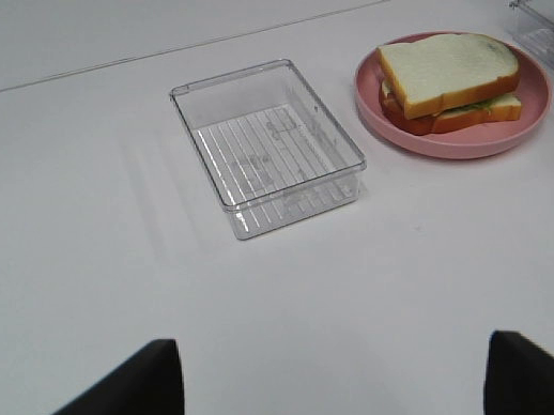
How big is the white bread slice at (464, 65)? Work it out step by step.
True size ≈ 13.7 cm
Endpoints: (391, 83), (512, 54)
Size in the image = sqrt((512 - 391)^2 + (83 - 54)^2) = 124 px
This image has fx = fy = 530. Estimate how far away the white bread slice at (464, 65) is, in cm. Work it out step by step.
Depth = focal length * true size / size in the image = 530 * 13.7 / 124 = 58.6 cm
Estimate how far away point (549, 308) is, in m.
0.420
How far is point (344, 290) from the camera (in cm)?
43.4
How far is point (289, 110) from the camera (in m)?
0.594
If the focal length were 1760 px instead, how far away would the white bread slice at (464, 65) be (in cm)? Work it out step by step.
Depth = focal length * true size / size in the image = 1760 * 13.7 / 124 = 194.5 cm
